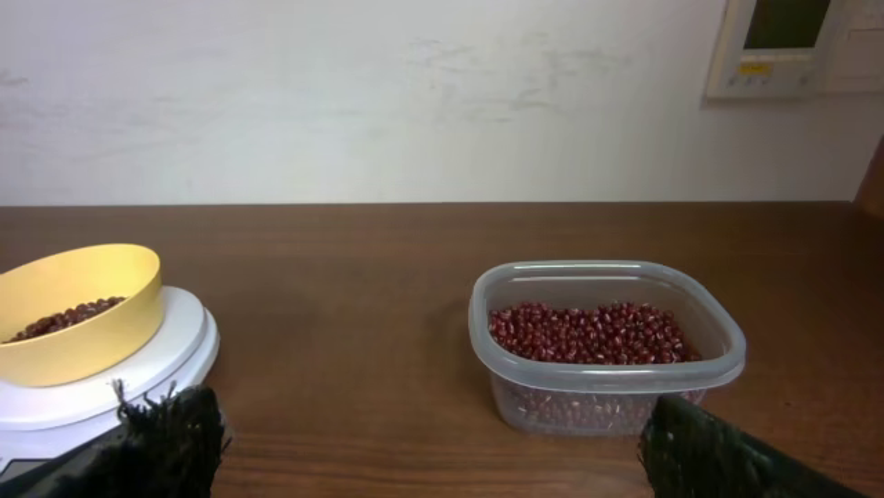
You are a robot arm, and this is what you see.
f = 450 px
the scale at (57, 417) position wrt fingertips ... 9.2 inches to the left, 5.3 inches down and 5.1 inches forward
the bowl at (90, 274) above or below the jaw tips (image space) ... above
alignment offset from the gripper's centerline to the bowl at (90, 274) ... 10.9 inches to the left and 3.7 inches down
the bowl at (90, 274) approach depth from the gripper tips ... 9.3 inches
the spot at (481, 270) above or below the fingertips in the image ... above
